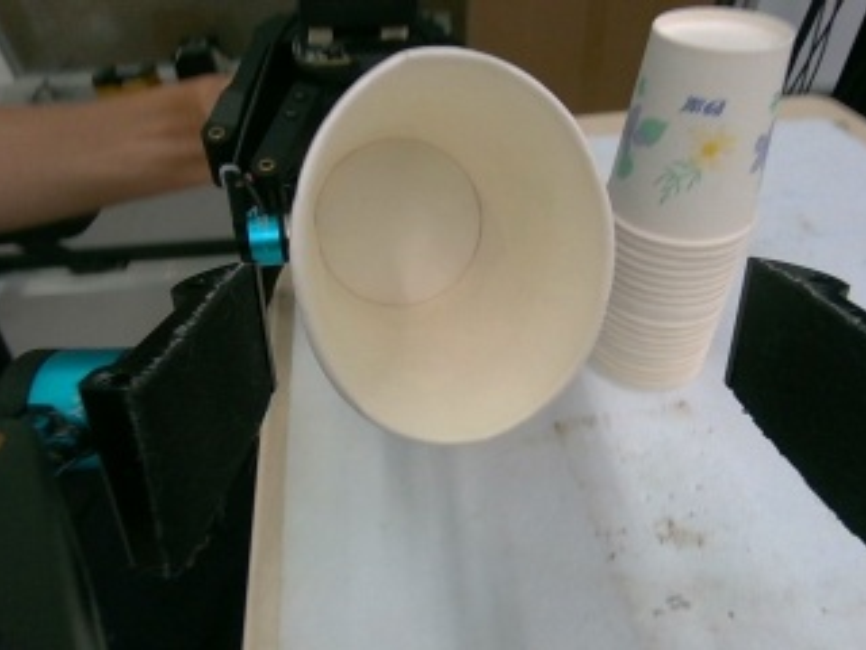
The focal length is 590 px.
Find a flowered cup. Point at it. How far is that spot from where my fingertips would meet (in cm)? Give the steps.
Where the fingertips would meet: pixel (500, 358), depth ≈ 11.2 cm
Flowered cup: pixel (683, 185), depth ≈ 24.5 cm
Ahead = object depth − fingertip depth = 24.5 − 11.2 = 13.3 cm
Right of the fingertips ≈ 8.7 cm
Down from the fingertips ≈ -6.4 cm
Distance = √(ahead² + right² + down²) = √(13.3² + 8.7² + (-6.4)²) = 17.1 cm
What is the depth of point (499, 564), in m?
0.26
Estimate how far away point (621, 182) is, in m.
0.27
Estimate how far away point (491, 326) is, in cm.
15.3
